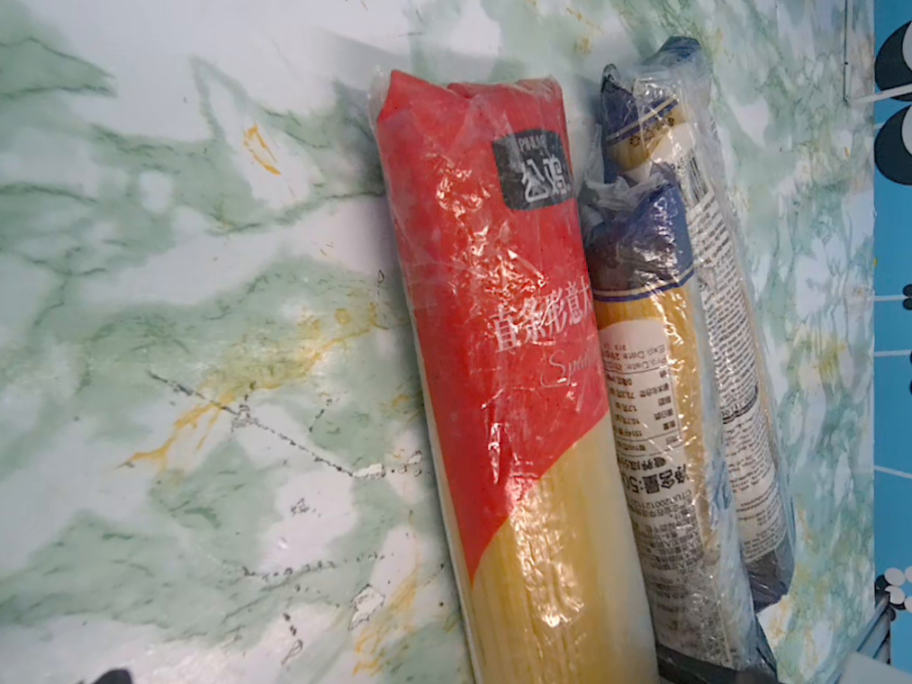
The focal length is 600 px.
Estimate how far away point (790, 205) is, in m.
0.424
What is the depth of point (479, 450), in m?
0.168
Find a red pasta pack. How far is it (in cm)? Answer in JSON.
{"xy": [510, 377], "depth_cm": 16.5}
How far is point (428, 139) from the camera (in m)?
0.150
